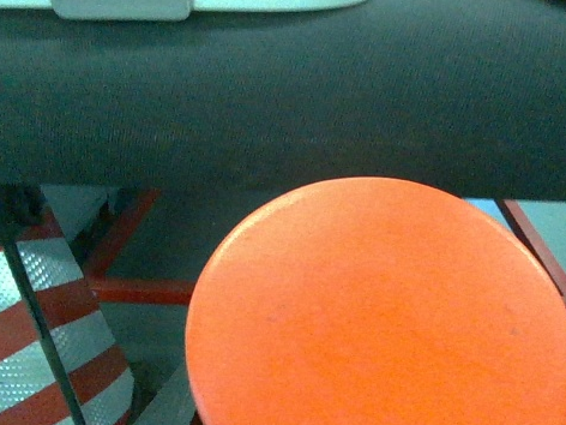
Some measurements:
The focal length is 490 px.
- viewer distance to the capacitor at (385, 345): 61 mm
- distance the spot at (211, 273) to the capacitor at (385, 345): 25 mm
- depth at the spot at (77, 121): 201 mm
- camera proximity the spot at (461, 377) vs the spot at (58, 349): The spot at (461, 377)
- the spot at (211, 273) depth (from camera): 66 mm
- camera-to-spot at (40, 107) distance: 201 mm
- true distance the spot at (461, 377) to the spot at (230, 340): 30 mm
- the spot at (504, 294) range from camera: 63 mm
